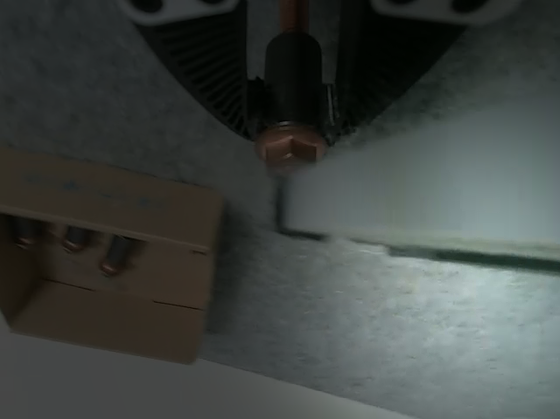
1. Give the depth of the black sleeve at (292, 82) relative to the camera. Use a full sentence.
Seen from the camera, the black sleeve at (292, 82) lies at a depth of 11.4 centimetres.
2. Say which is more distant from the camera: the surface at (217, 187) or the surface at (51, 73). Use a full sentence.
Of the surface at (217, 187) and the surface at (51, 73), the one with the larger depth is the surface at (217, 187).
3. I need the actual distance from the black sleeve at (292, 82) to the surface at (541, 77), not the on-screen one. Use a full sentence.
The vector from the black sleeve at (292, 82) to the surface at (541, 77) has a length of 13.8 centimetres.
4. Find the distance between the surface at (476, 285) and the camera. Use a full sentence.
In camera coordinates, the surface at (476, 285) has a depth of 29.2 centimetres.
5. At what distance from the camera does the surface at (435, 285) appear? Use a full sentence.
By my estimate, the surface at (435, 285) is 29.8 centimetres from the camera.
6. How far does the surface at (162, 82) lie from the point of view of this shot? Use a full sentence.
In this image, the depth of the surface at (162, 82) is roughly 20.7 centimetres.
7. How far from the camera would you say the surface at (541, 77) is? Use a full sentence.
From the lens, the surface at (541, 77) is about 18.1 centimetres away.
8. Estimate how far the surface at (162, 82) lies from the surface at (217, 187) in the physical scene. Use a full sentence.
distance from the surface at (217, 187) to the surface at (162, 82) is roughly 7.5 centimetres
